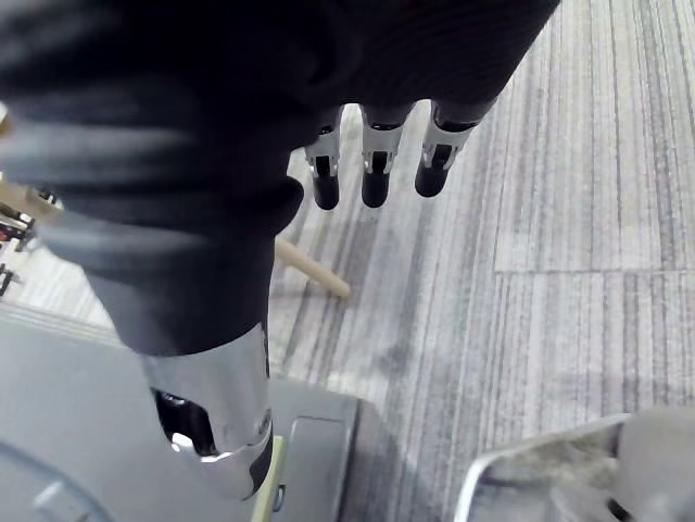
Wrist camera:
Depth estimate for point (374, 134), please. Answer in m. Around 0.126 meters.
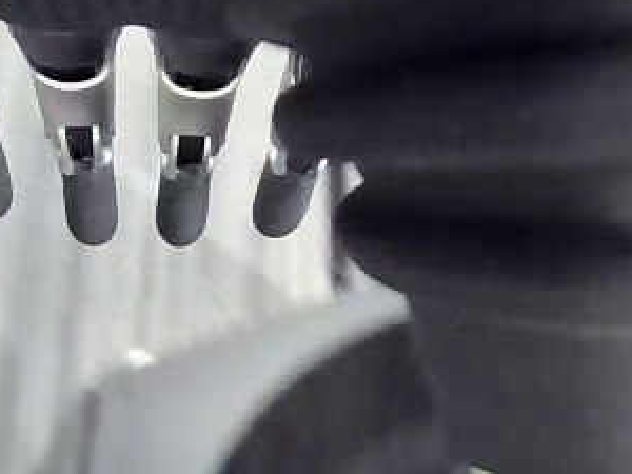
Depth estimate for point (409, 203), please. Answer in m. Around 0.065 meters.
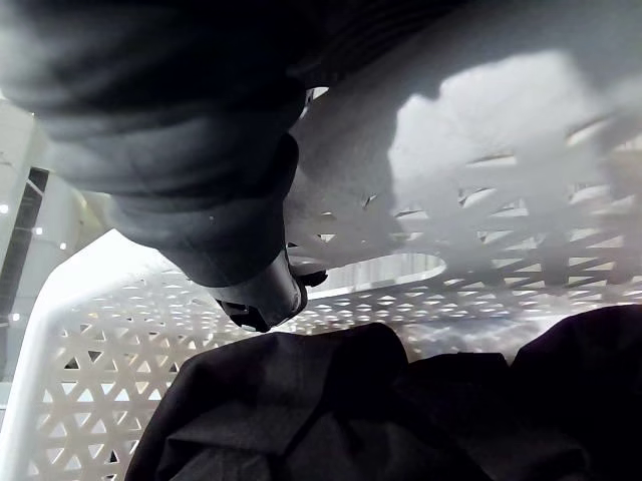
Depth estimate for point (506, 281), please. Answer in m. Around 0.111 meters.
